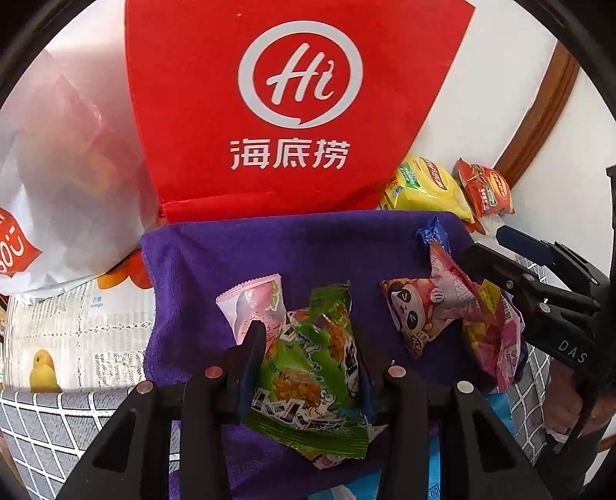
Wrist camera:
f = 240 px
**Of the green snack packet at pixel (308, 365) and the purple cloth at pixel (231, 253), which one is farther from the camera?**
the purple cloth

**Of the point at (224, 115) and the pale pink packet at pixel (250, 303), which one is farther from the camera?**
the pale pink packet at pixel (250, 303)

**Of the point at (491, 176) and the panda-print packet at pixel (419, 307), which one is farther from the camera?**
the point at (491, 176)

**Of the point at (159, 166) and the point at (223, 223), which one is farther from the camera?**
the point at (223, 223)

